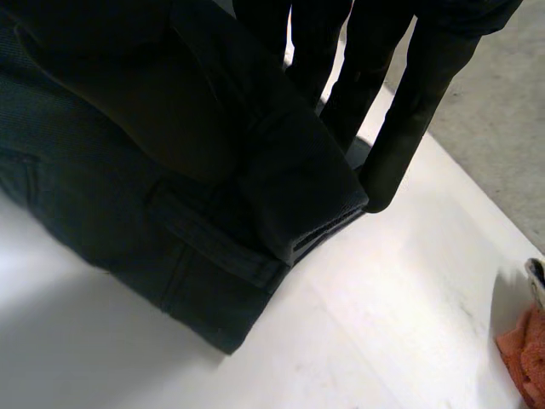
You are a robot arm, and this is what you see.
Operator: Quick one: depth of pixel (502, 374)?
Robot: ~304 mm.
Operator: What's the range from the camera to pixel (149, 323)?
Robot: ~165 mm.
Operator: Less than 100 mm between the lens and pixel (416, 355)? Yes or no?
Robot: No.
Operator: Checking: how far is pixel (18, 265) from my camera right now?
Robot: ~149 mm.
